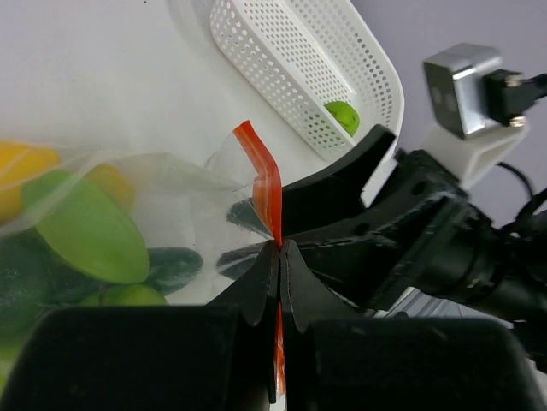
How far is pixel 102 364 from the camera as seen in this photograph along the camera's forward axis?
31 mm

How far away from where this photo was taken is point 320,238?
0.172 metres

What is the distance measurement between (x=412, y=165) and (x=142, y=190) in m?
0.269

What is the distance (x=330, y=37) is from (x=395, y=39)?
0.196 metres

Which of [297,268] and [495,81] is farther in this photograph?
[495,81]

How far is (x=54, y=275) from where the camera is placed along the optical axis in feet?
0.795

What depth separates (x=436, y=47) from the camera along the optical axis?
0.647 meters

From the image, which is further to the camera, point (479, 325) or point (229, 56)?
point (229, 56)

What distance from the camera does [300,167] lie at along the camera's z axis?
51.0cm

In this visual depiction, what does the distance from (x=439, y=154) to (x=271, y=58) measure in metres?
0.280

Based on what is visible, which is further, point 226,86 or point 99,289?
point 226,86

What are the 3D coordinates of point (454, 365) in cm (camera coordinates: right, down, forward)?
(1.6, 1.5, 3.1)

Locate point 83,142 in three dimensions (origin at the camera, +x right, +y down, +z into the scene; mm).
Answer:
(-188, -61, 320)

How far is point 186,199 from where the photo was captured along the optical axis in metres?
0.370

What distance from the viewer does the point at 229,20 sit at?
40.0 centimetres

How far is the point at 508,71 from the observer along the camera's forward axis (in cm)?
15.5

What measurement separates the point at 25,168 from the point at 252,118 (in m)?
0.279

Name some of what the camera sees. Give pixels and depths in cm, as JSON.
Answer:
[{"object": "white basket", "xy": [282, 60], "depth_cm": 40.1}]
